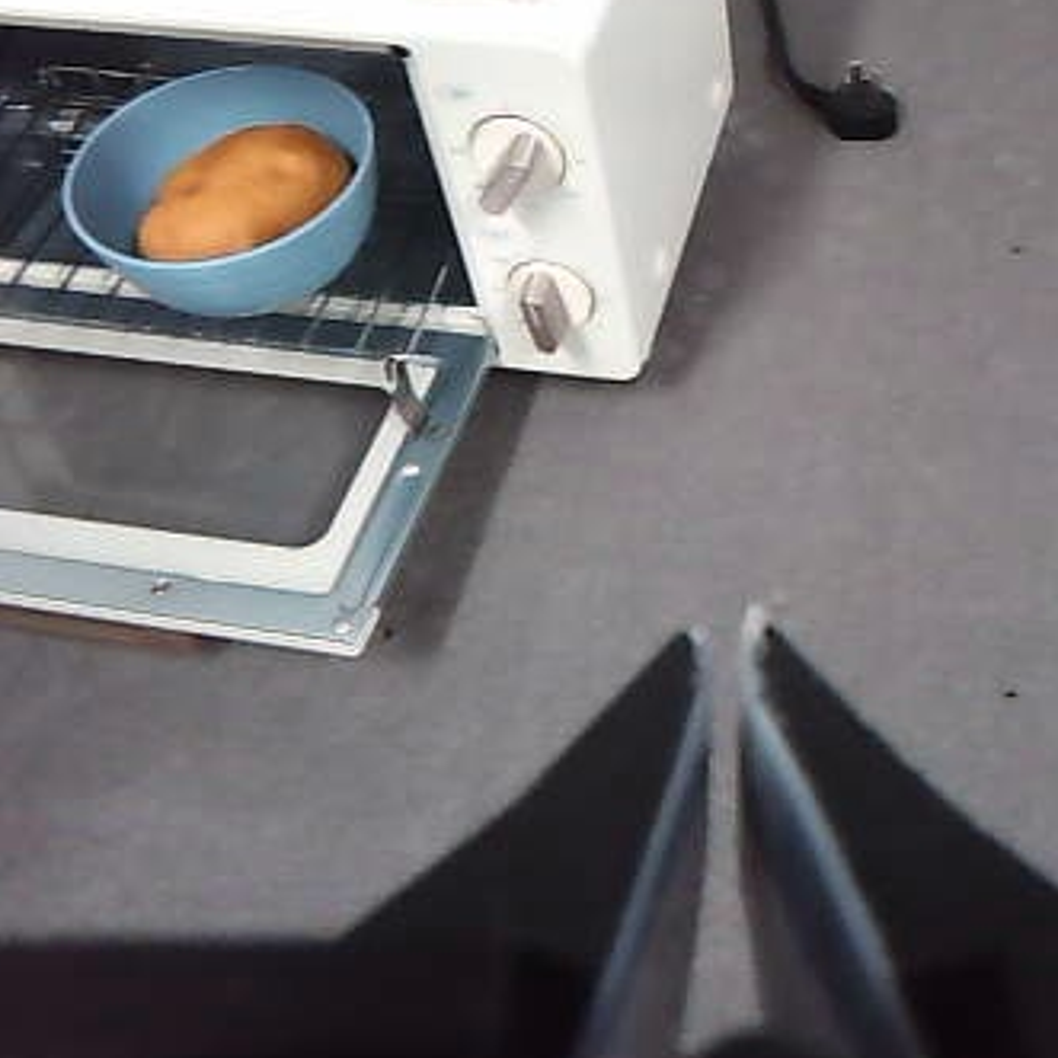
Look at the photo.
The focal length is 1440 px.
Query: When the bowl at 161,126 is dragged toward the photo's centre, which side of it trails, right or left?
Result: left
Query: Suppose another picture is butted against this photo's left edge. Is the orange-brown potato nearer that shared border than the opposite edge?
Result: yes
